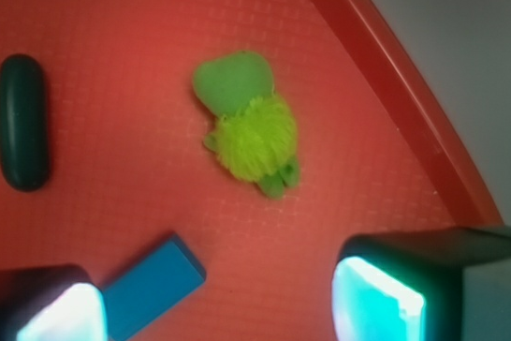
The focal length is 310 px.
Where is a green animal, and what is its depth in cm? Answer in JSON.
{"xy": [252, 140], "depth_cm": 15.3}
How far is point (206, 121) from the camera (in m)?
0.171
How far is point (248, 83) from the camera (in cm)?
15.3
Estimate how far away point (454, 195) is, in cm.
17.2
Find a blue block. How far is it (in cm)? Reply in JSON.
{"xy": [154, 285], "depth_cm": 16.2}
